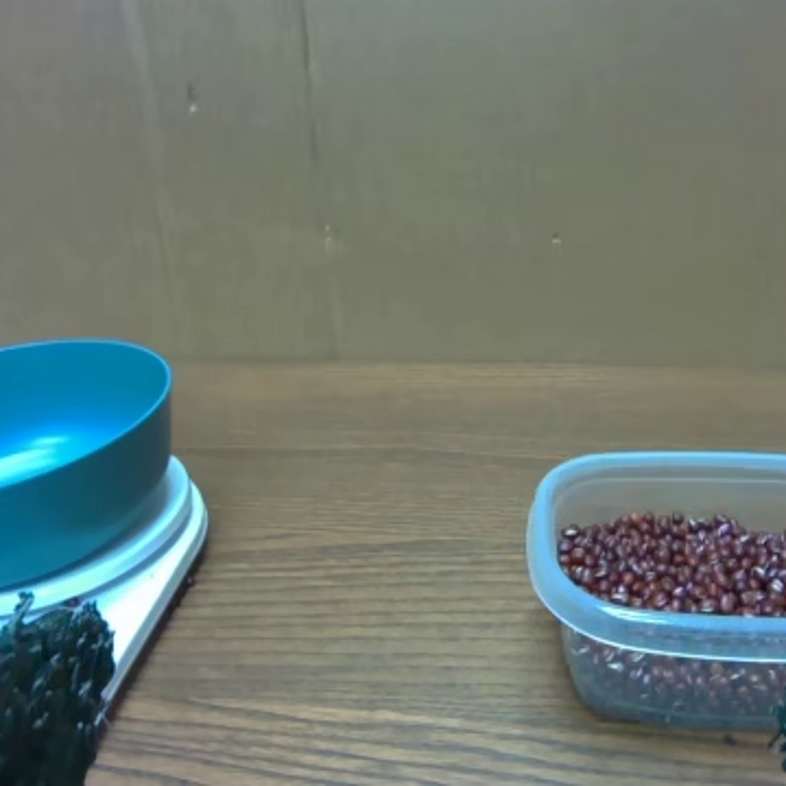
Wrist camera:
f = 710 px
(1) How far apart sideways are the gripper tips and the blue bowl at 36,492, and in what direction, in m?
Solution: 0.177 meters left or so.
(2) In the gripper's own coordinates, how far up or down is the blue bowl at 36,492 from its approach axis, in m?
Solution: Move the gripper 0.089 meters down.
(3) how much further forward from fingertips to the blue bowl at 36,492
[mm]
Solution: Looks like 176 millimeters.
